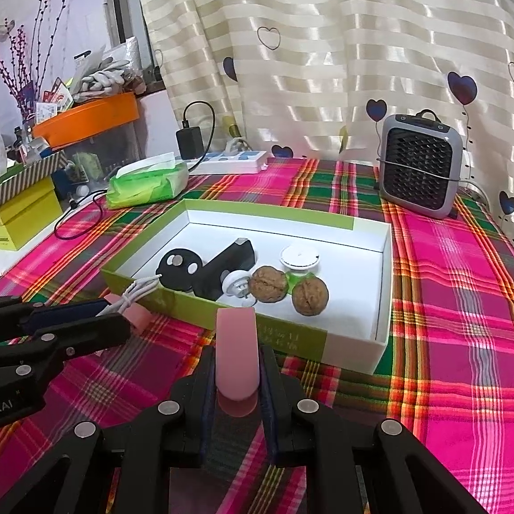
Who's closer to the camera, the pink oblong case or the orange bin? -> It's the pink oblong case.
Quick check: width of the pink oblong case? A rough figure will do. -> 17 millimetres
